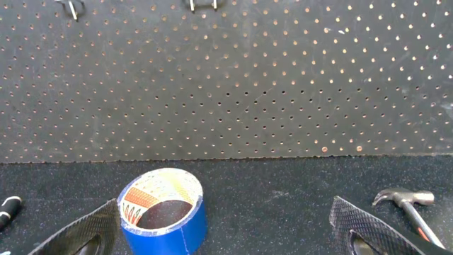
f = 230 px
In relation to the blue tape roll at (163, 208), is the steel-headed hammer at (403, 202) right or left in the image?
right
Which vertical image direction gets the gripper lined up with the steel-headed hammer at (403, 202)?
down
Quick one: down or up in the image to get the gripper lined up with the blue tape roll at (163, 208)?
down
